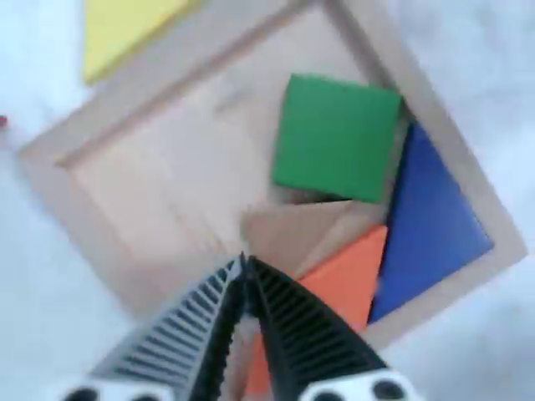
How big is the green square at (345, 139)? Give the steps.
Actual size ≈ 3.6 cm
Edge pixels: (279, 126), (391, 148)
Apparent size = √((391 - 279)² + (148 - 126)²) = 114 px
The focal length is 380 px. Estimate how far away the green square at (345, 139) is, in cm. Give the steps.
Distance from the camera = focal length × actual size / apparent size = 380 × 3.6 / 114 = 12.0 cm
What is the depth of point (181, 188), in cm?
12.5
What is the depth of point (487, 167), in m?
0.130
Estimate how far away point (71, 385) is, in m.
0.072
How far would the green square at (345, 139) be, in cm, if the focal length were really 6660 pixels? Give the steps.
Distance from the camera = focal length × actual size / apparent size = 6660 × 3.6 / 114 = 210.3 cm
